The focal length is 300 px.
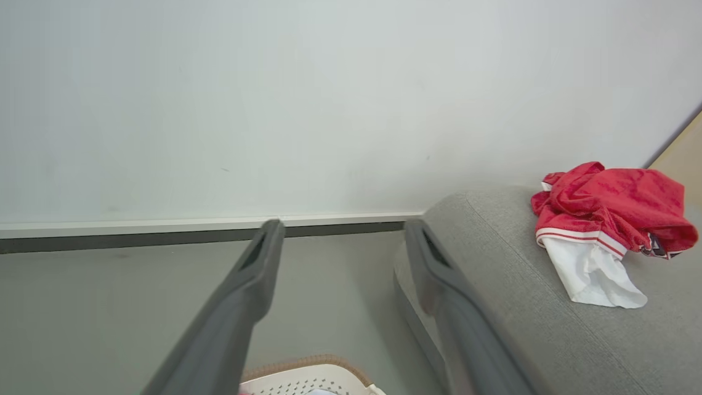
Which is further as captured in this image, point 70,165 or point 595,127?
point 595,127

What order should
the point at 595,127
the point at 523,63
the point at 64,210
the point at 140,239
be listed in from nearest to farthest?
1. the point at 64,210
2. the point at 140,239
3. the point at 523,63
4. the point at 595,127

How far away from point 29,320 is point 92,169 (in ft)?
0.870

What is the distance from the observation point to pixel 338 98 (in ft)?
1.917

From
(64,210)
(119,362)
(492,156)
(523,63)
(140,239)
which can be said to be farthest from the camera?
(492,156)

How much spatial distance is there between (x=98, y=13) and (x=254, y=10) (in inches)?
8.00

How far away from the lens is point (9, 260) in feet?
1.617

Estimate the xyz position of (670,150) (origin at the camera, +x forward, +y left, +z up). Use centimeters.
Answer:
(124.2, -132.5, 19.7)

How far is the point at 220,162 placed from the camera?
1.873 feet

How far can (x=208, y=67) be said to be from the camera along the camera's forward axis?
0.461 meters

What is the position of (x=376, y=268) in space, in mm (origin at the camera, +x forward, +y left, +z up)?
(789, -67, -186)

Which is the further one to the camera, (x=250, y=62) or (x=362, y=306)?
(x=362, y=306)

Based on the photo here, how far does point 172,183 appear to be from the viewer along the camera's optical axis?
55.8cm

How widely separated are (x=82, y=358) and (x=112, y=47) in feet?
1.539

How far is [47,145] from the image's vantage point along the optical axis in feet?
1.420

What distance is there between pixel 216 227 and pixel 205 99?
28.5cm

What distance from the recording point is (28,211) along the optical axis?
479 millimetres

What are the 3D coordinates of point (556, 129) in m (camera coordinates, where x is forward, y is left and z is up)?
(0.923, -0.620, 0.205)

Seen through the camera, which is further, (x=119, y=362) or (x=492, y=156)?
(x=492, y=156)

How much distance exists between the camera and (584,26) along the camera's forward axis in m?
0.703

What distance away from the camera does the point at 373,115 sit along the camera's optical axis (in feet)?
2.099

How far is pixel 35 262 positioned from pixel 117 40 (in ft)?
1.468

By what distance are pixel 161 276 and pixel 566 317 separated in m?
0.683
